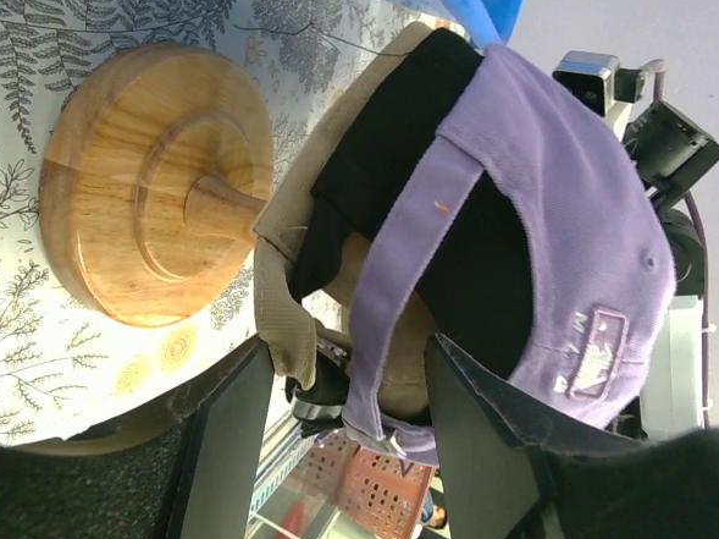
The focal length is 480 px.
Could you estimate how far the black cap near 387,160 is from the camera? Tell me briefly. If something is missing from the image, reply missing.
Somewhere near 15.1 cm.
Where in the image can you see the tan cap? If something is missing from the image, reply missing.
281,301
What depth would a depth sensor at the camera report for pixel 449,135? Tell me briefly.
It's 14.3 cm away.
